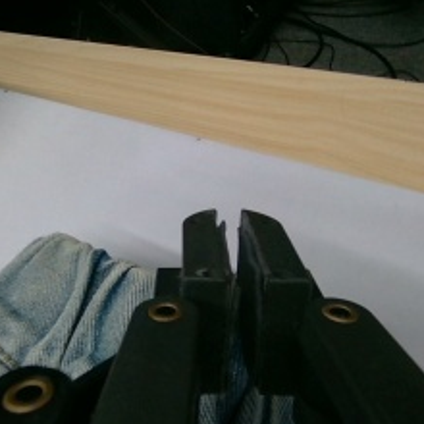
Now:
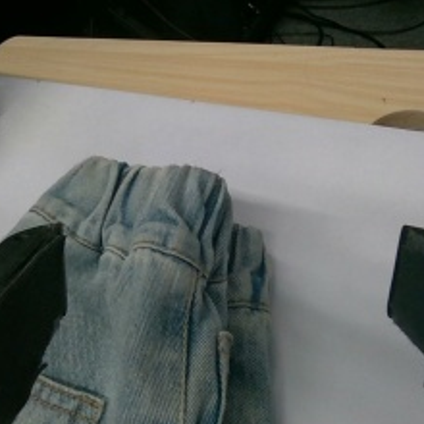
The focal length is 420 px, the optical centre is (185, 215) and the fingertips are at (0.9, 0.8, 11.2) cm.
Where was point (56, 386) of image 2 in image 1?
out of view
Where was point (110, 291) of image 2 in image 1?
out of view
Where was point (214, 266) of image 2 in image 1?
out of view
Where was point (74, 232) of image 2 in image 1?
[18, 362]
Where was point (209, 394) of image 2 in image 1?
out of view
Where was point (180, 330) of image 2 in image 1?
out of view
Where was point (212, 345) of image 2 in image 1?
out of view
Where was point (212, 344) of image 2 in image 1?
out of view
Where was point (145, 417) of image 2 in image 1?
out of view
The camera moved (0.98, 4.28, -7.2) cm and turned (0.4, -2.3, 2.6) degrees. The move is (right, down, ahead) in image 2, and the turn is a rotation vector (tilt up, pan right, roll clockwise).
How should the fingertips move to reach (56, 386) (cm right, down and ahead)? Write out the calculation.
In image 1: out of view, so can't triangulate
Depth ~ 17.5 cm
Right of the camera = (x - centre x) * depth / focal length = (56 - 185) * 17.5 / 420 = -5.4 cm
Down from the camera = (y - centre y) * depth / focal length = (386 - 215) * 17.5 / 420 = 7.1 cm
From the fingertips = (right, down, depth) - fingertips = (-5.4, 7.1, 17.5) - (0.9, 0.8, 11.2) = (-6.3, 6.3, 6.3) cm
Would closing now pinch that exact spot? no
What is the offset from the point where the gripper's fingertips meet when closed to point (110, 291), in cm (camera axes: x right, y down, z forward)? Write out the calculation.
In image 1: out of view, so can't triangulate
Depth ~ 17.0 cm
Right of the camera = (x - centre x) * depth / focal length = (110 - 185) * 17.0 / 420 = -3.0 cm
Down from the camera = (y - centre y) * depth / focal length = (291 - 215) * 17.0 / 420 = 3.1 cm
From the fingertips = (right, down, depth) - fingertips = (-3.0, 3.1, 17.0) - (0.9, 0.8, 11.2) = (-3.9, 2.3, 5.8) cm
Would closing now pinch that exact spot? no
